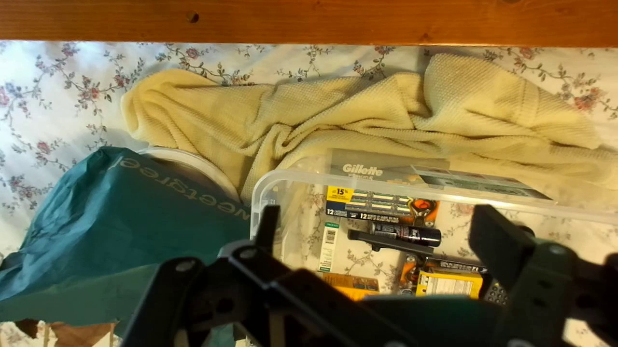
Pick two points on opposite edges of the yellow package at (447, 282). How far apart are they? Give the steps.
Physical size ≈ 11.7 cm
Edges: (418, 281), (482, 284)
Apparent size = sqrt((482 - 418)^2 + (284 - 281)^2) = 64 px
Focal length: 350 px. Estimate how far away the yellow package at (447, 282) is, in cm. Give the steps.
Depth = focal length * physical size / apparent size = 350 * 11.7 / 64 = 64.0 cm
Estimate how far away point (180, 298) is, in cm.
9.4
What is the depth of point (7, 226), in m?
0.76
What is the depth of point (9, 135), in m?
0.69
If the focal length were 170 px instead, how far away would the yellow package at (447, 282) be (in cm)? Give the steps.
Depth = focal length * physical size / apparent size = 170 * 11.7 / 64 = 31.1 cm
